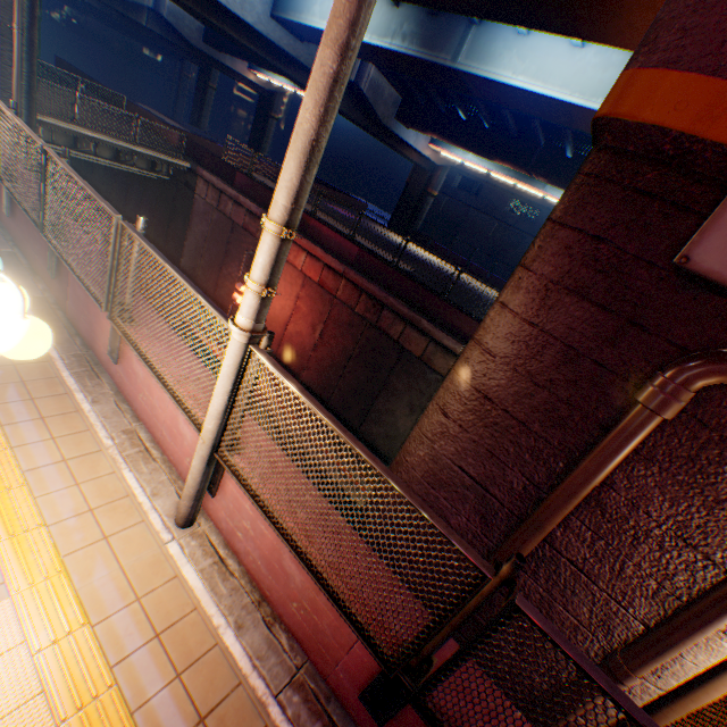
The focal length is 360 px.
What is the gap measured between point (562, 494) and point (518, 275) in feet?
6.21

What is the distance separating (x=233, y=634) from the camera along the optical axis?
3141 mm

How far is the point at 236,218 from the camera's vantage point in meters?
19.1

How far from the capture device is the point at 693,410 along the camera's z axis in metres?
2.64

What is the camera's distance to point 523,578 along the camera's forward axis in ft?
11.6

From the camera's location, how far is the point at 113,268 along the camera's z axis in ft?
13.4

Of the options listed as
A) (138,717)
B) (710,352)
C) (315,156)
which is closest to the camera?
(315,156)

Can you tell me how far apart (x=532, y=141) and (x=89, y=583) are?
85.9ft

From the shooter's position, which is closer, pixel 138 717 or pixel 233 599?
pixel 138 717

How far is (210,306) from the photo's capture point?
9.90 feet

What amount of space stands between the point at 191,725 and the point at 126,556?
4.68ft

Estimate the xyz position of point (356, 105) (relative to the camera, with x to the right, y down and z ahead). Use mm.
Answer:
(-500, -17485, 24594)

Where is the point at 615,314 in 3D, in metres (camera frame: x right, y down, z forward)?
(1.96, -0.39, 2.84)

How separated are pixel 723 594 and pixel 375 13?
1879cm

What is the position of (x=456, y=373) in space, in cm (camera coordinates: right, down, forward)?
(95, 10, 374)

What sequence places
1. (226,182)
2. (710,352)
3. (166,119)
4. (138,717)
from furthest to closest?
(166,119)
(226,182)
(138,717)
(710,352)

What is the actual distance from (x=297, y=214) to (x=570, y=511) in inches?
130

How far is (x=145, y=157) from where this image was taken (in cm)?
1906

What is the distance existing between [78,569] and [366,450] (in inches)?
110

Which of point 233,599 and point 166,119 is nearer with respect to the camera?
point 233,599

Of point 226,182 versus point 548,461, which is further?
point 226,182

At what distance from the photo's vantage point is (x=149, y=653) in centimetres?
281

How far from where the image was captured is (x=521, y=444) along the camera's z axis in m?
3.37
